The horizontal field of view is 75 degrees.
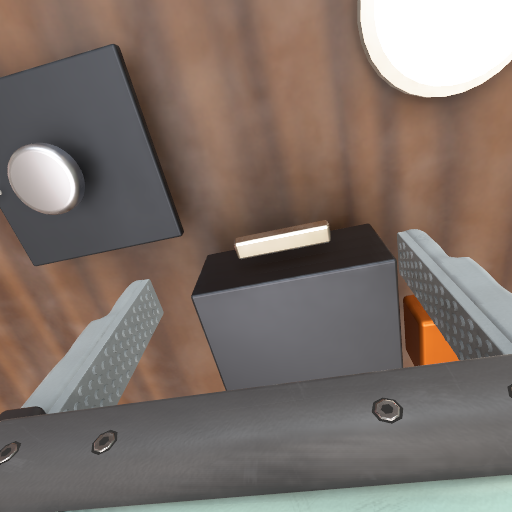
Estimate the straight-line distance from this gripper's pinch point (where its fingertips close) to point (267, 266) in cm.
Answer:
5.7

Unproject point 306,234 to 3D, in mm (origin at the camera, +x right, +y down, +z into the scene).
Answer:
(28, -12, 186)

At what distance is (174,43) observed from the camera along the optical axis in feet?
0.687

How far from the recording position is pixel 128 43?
210mm

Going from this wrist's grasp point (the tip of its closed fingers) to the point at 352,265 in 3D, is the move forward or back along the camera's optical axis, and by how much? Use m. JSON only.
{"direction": "forward", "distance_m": 0.035}

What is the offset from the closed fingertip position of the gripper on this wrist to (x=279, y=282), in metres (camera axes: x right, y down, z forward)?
(0.007, 0.006, 0.039)

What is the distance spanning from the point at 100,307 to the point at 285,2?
0.272m

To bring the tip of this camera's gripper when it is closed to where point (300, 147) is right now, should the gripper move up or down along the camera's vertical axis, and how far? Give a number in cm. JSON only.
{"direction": "up", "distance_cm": 8.5}

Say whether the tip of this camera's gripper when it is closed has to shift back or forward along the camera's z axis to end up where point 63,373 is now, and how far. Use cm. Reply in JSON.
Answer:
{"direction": "back", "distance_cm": 4.9}

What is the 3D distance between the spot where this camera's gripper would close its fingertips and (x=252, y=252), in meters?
0.043

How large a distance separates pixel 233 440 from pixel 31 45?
0.267 metres

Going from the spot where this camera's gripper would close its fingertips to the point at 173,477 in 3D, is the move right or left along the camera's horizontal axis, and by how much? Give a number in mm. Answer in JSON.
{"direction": "left", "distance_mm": 20}

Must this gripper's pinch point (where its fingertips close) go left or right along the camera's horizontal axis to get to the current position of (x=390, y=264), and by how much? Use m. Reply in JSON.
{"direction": "right", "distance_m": 0.067}

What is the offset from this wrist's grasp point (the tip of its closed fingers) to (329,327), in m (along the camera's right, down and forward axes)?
(0.038, 0.035, 0.052)

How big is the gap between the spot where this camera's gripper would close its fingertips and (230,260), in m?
0.082

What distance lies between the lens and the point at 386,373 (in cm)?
6.1

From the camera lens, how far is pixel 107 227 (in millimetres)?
236

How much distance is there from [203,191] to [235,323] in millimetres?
104

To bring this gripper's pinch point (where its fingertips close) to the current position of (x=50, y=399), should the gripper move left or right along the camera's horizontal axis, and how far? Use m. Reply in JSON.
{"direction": "left", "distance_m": 0.065}

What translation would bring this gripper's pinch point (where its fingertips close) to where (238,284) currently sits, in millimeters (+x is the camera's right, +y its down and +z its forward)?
(-17, 8, 45)
